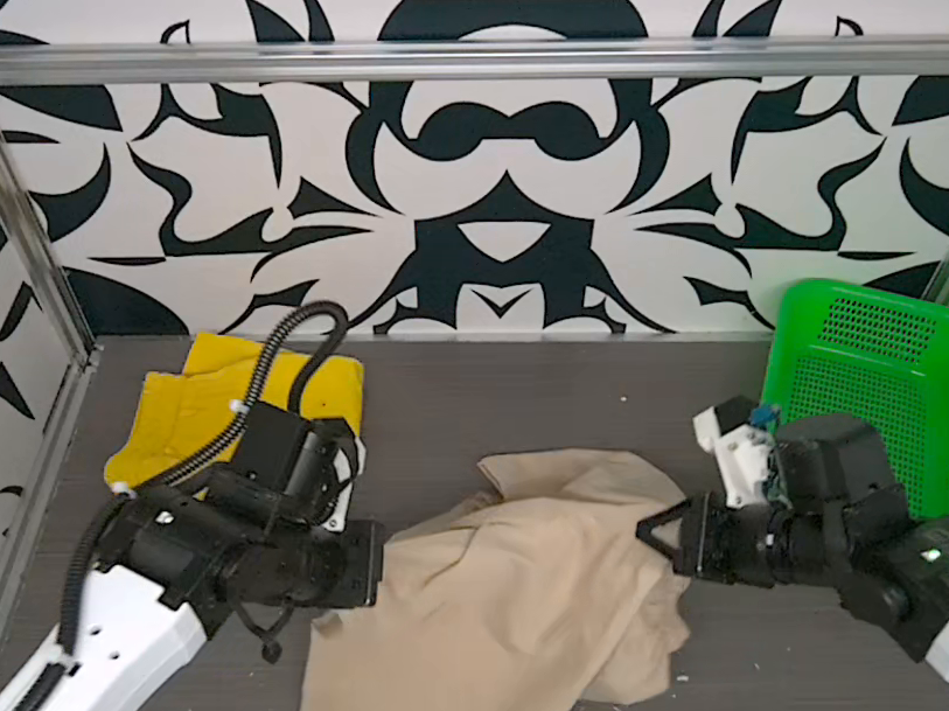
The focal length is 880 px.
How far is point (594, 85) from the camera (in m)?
1.014
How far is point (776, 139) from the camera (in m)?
1.067
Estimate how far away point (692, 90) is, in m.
1.005
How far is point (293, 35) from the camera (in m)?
0.955
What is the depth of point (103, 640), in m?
0.462
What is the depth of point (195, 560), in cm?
49.2
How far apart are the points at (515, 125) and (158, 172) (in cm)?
44.2
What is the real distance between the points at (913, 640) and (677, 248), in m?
0.750
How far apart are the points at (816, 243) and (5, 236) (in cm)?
104.8
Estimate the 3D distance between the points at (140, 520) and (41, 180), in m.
0.753
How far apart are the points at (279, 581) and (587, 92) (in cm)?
69.7
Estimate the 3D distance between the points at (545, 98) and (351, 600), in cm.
64.2
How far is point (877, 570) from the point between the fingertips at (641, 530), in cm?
24.3
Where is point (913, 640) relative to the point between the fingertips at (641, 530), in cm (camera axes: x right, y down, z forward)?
11.9, 4.0, -23.0
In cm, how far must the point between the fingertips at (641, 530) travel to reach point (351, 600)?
26.4
